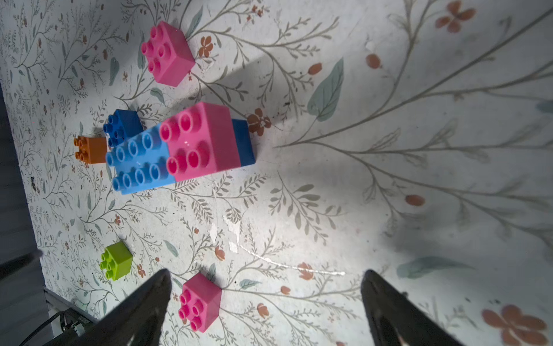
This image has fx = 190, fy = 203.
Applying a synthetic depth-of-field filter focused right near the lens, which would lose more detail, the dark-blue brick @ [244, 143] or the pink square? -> the dark-blue brick
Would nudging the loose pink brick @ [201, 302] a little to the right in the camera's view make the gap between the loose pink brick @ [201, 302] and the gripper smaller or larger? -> smaller
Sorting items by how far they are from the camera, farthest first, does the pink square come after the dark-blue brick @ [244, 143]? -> yes
